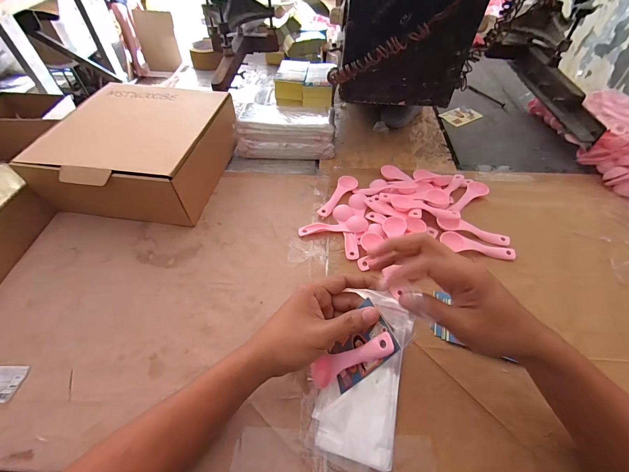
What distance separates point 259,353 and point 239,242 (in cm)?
21.4

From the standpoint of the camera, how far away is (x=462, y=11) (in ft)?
1.41

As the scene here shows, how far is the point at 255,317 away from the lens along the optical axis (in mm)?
396

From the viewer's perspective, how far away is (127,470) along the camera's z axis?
0.25 metres

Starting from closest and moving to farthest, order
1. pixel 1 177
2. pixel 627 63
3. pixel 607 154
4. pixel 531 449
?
pixel 531 449
pixel 607 154
pixel 1 177
pixel 627 63

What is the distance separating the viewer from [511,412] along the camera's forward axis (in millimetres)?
337

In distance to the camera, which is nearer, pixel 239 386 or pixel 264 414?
pixel 239 386

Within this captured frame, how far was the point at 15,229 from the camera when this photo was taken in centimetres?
44.8

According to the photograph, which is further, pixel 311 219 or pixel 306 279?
pixel 311 219

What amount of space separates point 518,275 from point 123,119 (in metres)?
0.71

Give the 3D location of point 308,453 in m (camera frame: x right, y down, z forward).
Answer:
(-0.007, 0.226, 0.308)

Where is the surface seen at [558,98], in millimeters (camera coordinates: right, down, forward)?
(492, -278, 596)

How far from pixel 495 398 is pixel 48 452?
49.3 cm

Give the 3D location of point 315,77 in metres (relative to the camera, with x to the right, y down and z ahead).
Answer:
(0.002, -0.332, 0.618)

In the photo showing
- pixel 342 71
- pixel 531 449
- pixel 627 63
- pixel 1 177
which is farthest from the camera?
pixel 627 63

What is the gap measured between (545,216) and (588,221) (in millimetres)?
74

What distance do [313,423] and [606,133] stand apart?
2.305 feet

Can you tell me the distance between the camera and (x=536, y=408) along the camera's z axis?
1.107 ft

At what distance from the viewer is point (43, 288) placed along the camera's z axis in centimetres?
41.6

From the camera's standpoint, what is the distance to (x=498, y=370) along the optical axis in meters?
0.36

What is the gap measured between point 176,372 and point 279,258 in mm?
197

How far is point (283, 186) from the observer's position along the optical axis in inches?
21.64
